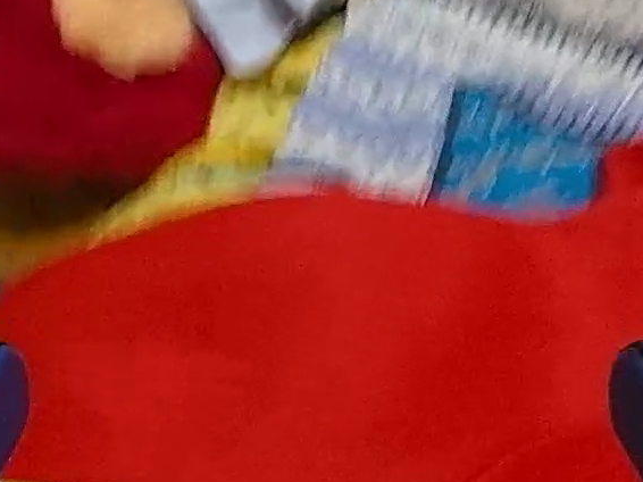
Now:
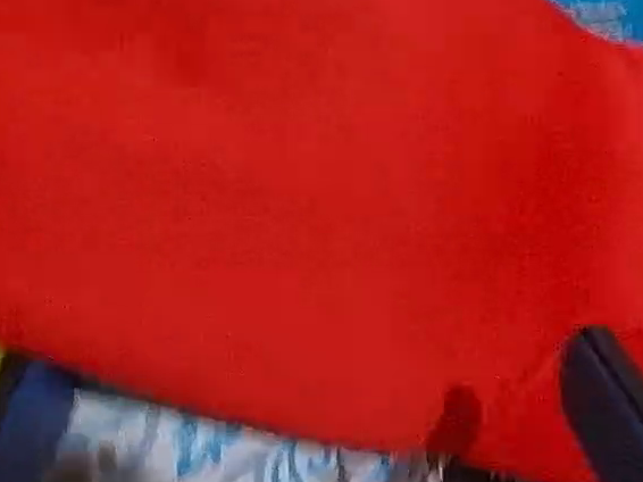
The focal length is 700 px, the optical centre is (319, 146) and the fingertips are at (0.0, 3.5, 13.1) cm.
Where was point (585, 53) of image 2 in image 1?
[517, 241]
